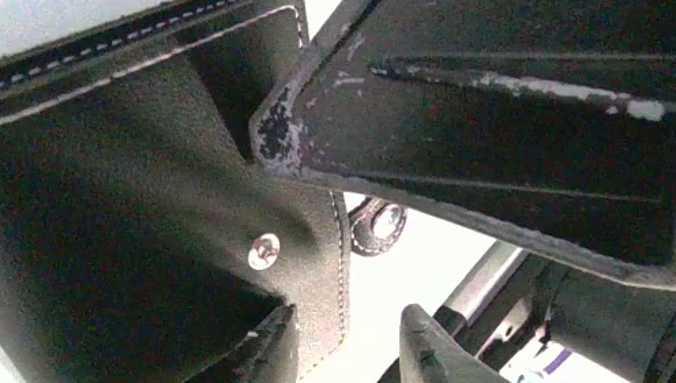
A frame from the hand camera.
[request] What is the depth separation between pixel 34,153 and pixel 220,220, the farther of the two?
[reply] I'd say 0.033 m.
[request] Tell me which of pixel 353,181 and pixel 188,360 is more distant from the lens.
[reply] Pixel 188,360, by depth.
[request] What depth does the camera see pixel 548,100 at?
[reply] Maybe 0.081 m.
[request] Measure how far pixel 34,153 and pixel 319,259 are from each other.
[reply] Straight line: 0.081 m.
